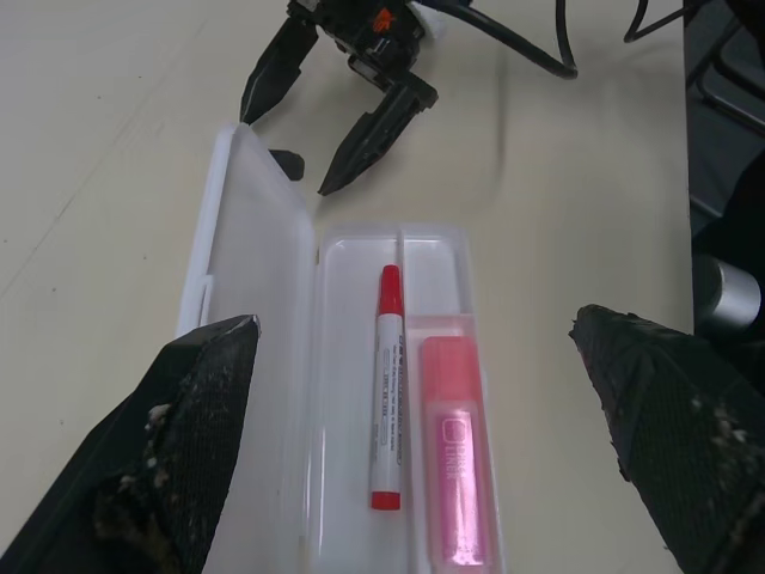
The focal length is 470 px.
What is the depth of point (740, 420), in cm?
6.0
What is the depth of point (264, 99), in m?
0.292
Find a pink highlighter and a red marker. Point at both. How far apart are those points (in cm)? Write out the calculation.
Pink highlighter: at (456, 460), depth ≈ 21.6 cm
Red marker: at (387, 394), depth ≈ 24.0 cm
Gap across the image ≈ 4.0 cm
Depth gap = 24.0 - 21.6 = 2.4 cm
Distance = sqrt(gap across the image^2 + depth gap^2) = sqrt(4.0^2 + 2.4^2) = 4.7 cm
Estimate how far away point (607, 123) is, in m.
0.328
